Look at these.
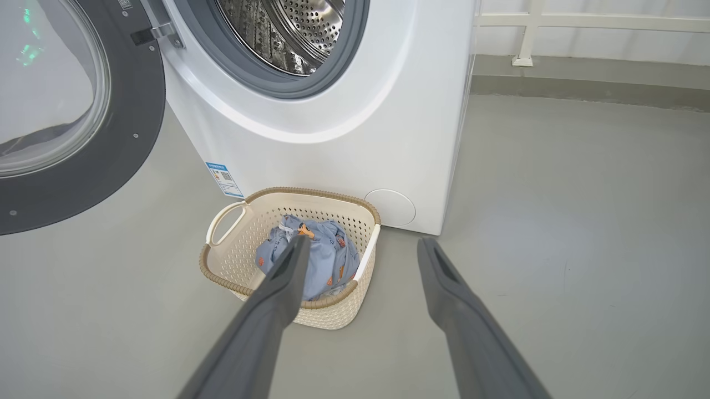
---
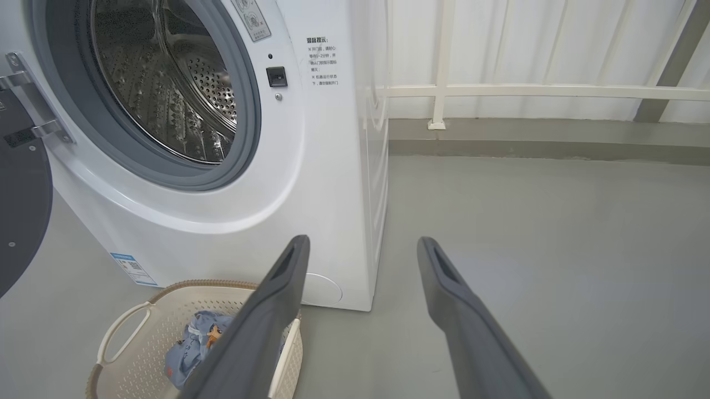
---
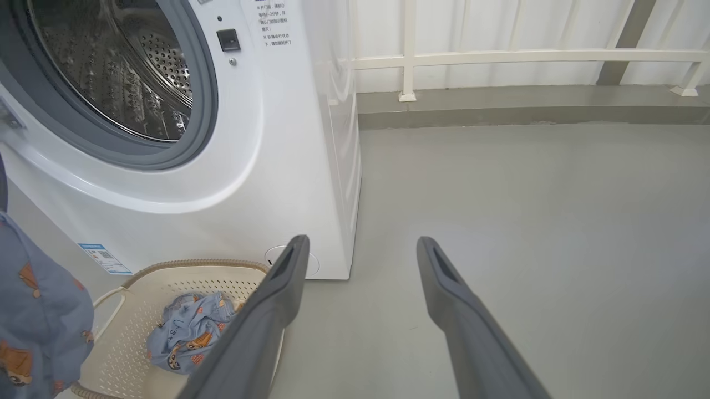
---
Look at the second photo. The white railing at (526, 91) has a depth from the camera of 98.7 centimeters.
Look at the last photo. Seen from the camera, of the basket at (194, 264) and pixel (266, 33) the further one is the basket at (194, 264).
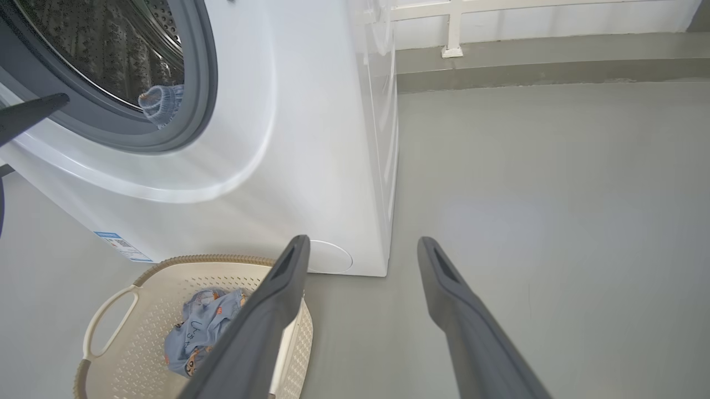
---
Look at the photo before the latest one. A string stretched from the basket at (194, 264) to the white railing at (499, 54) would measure 115.1 centimeters.
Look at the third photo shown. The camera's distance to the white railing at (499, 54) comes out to 99.0 centimeters.
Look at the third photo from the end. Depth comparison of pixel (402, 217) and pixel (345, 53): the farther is pixel (402, 217).
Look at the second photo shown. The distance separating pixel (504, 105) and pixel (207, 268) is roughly 120.5 centimeters.
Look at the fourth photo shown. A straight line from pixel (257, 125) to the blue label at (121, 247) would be 47.9 centimeters long.
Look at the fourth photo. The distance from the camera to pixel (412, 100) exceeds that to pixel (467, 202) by 34.1 centimeters.
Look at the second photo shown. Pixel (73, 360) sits 50.2 centimeters from the camera.
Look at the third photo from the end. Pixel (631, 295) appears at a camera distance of 52.5 centimeters.
